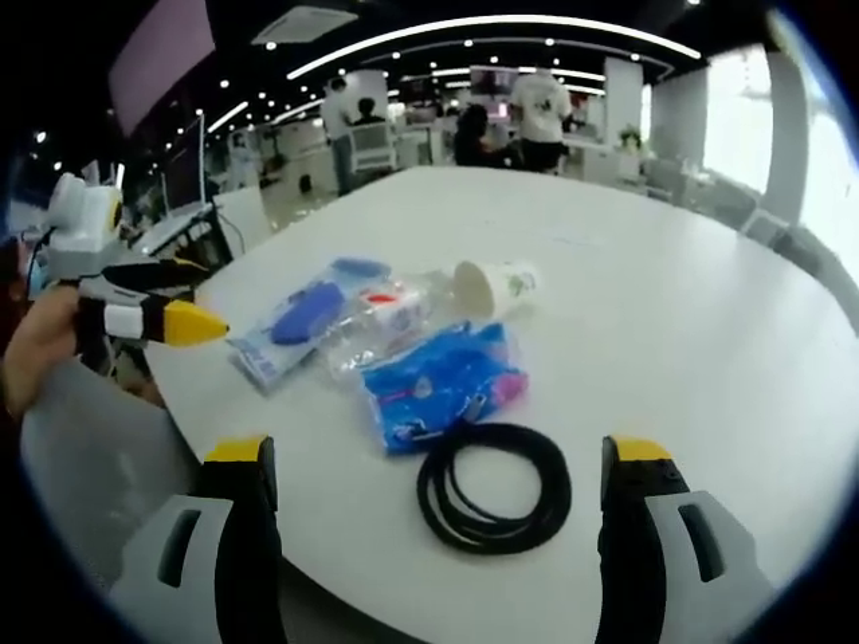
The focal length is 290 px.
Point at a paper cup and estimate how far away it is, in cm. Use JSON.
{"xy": [487, 289], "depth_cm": 26.3}
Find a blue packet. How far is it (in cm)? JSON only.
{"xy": [461, 372], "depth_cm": 23.1}
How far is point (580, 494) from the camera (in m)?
0.155
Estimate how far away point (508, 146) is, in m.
2.202
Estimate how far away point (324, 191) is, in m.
3.908
